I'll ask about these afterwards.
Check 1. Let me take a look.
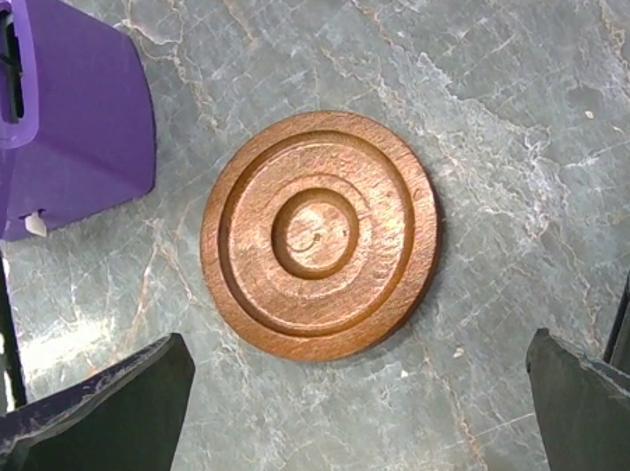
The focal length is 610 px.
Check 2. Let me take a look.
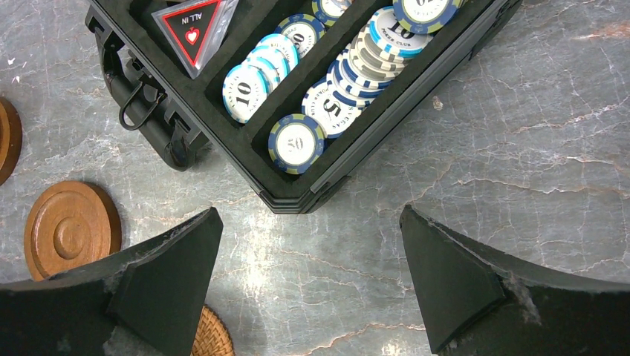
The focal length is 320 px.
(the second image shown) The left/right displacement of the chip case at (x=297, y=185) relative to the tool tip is 0.008m to the left.
